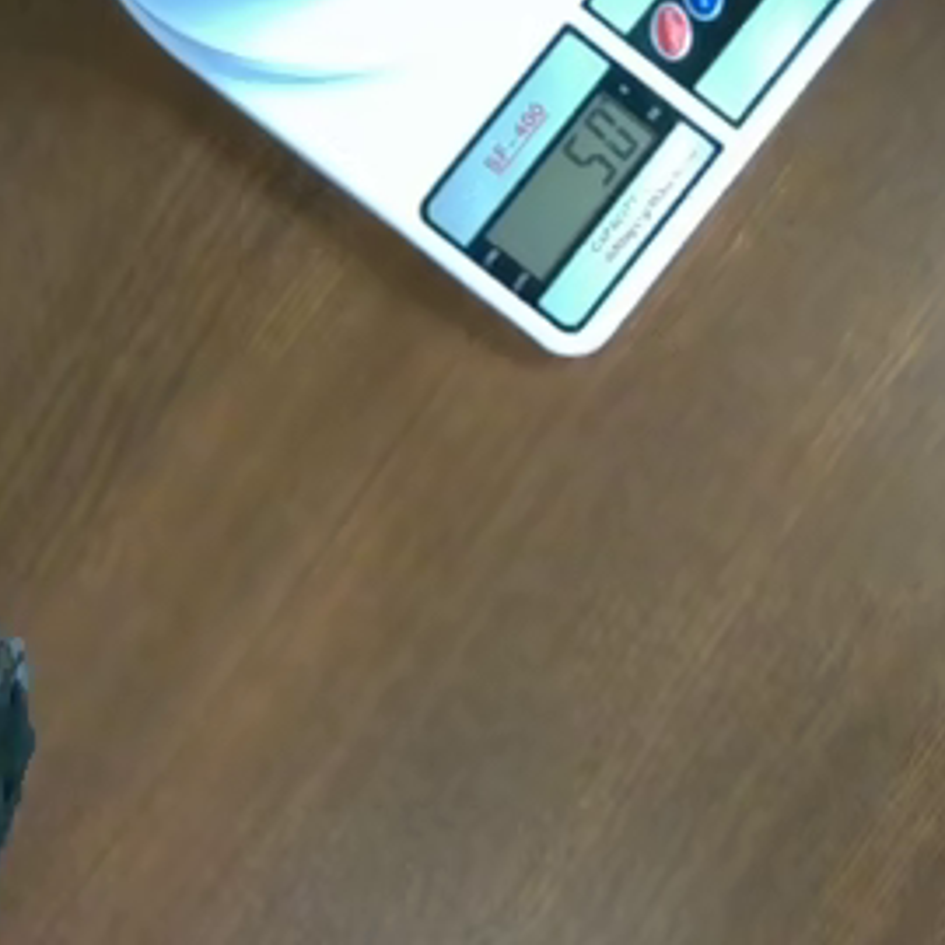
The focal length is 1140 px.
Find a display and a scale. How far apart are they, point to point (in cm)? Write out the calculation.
Display: at (610, 138), depth ≈ 31.5 cm
Scale: at (530, 71), depth ≈ 31.4 cm
Offset in the image plane ≈ 2.9 cm
Depth offset = 31.5 − 31.4 = 0.1 cm
Distance = √(offset in the image plane² + depth offset²) = √(2.9² + 0.1²) = 2.9 cm
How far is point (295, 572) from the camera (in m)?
0.33
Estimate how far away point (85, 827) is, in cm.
31.9
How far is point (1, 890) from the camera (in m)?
0.32
